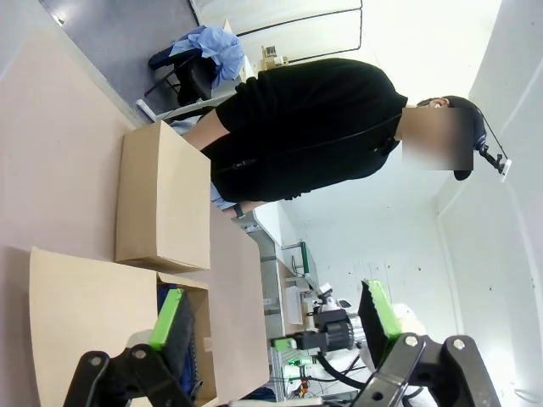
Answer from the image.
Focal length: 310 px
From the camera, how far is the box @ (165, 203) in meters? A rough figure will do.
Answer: 0.47
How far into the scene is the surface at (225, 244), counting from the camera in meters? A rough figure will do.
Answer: 0.95
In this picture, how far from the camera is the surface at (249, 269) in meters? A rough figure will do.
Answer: 1.15
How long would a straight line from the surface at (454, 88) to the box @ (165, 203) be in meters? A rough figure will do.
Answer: 3.77
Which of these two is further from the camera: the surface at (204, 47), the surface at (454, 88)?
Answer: surface at (454, 88)
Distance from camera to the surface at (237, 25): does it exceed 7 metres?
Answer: No
